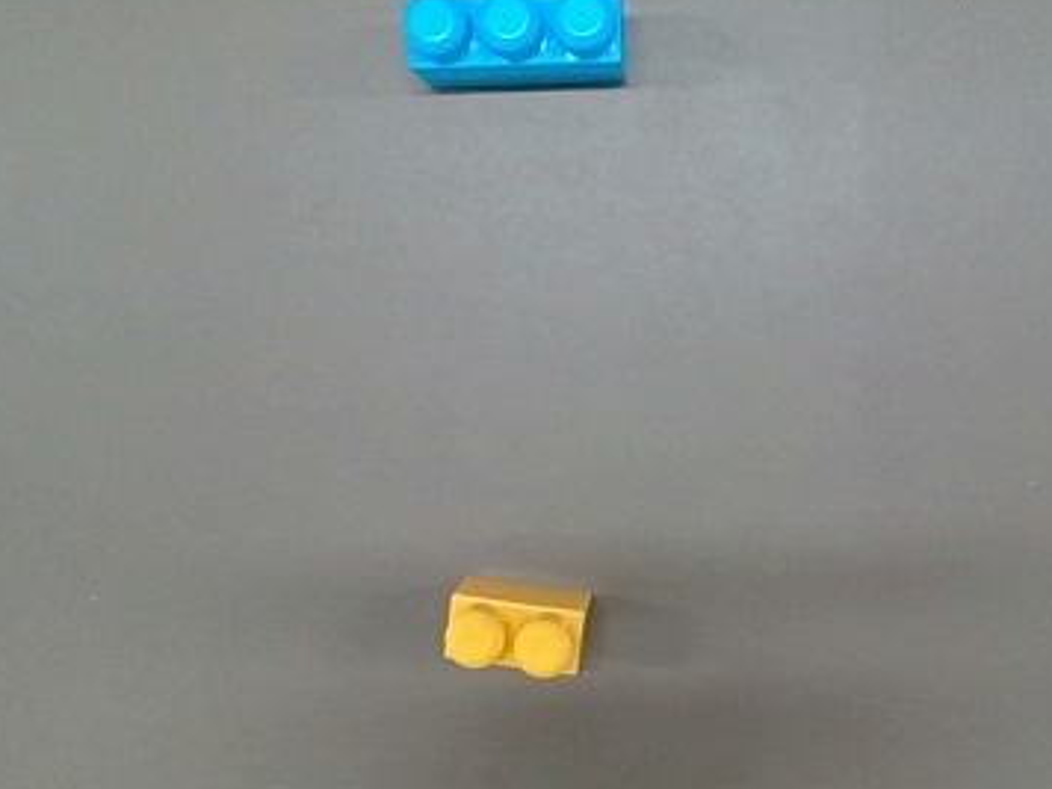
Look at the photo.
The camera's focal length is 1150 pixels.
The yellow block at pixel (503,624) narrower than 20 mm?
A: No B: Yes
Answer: A
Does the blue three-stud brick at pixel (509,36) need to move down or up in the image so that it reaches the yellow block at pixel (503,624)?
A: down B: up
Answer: A
